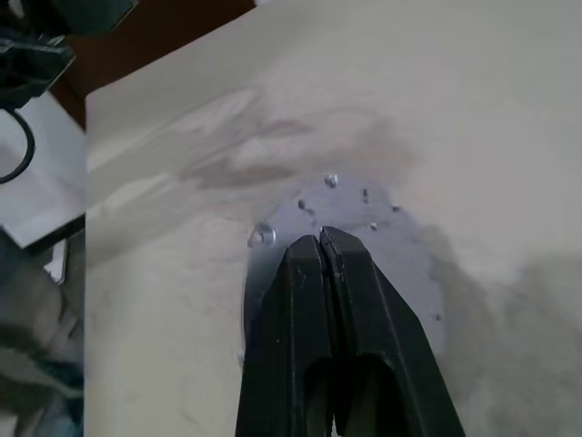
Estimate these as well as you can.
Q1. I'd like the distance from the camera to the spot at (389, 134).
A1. It's roughly 25.3cm from the lens.

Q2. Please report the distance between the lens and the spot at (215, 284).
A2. Close to 21.8cm.

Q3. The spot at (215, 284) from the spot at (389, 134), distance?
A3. That's roughly 15.6cm.

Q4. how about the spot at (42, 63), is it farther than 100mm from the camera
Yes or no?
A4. Yes.

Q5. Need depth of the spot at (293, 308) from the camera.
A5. Around 6.5cm.

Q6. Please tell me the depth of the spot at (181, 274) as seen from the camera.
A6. It's 23.5cm away.

